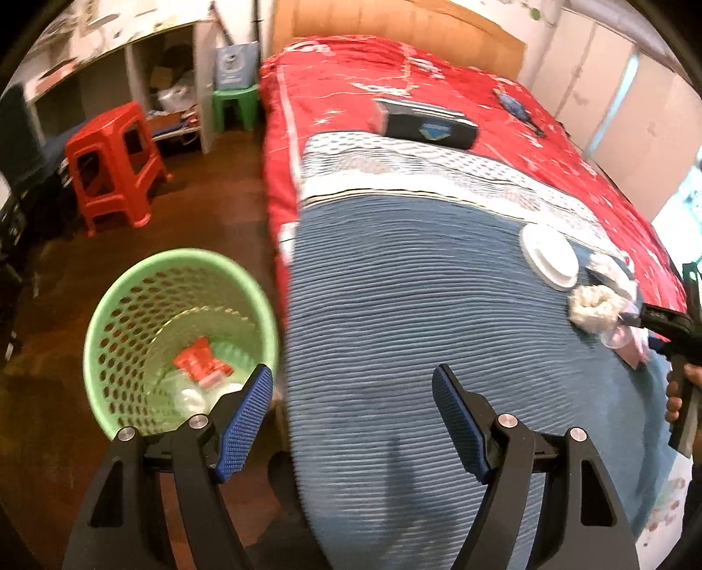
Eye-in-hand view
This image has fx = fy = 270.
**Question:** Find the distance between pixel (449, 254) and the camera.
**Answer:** 228 millimeters.

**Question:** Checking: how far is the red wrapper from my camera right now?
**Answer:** 439 millimeters.

